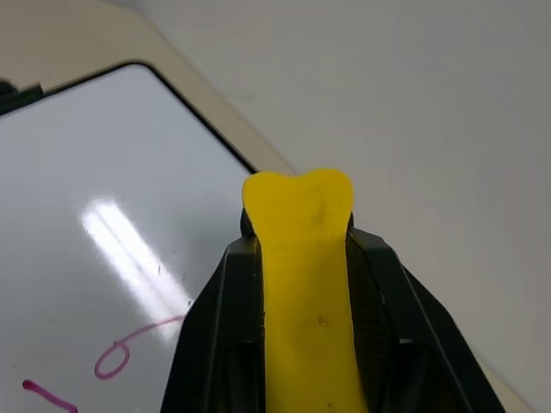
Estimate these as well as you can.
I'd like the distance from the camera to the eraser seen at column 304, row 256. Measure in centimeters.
9 centimeters
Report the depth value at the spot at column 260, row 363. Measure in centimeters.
6 centimeters
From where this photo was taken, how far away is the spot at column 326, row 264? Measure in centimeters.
9 centimeters
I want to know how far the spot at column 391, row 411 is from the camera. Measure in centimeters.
7 centimeters
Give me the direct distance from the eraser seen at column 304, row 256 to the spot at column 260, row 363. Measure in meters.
0.04 meters
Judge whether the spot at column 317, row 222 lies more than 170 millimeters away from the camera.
No
